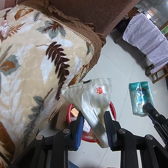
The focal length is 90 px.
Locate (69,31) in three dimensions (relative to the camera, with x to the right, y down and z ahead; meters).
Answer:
(-0.064, -0.207, 0.313)

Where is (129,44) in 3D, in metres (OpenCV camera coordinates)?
(1.044, -0.948, 1.792)

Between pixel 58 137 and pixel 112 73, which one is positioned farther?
pixel 112 73

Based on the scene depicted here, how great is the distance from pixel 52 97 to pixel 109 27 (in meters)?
0.415

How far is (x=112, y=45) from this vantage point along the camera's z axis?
4.408ft

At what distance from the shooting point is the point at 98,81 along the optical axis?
119 millimetres

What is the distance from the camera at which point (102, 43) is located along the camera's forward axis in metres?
0.415

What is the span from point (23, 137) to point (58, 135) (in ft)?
0.566

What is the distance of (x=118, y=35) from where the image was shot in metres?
1.700

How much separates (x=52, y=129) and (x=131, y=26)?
63.59 inches

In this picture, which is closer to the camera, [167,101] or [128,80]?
[128,80]

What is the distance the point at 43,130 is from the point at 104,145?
49.3cm

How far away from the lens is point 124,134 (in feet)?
0.210

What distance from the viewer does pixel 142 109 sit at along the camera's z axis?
168 mm

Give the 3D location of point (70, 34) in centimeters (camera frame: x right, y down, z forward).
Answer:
(-5.6, -18.7, 30.6)

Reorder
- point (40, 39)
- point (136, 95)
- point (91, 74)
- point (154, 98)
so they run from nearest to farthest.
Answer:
point (136, 95), point (40, 39), point (91, 74), point (154, 98)

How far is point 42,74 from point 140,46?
1588 mm

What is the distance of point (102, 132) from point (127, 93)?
975 millimetres

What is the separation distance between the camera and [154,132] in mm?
874

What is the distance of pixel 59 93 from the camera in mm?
288

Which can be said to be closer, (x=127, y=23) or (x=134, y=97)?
(x=134, y=97)

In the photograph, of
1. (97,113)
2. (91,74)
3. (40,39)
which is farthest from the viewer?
(91,74)

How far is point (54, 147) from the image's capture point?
5.4 centimetres
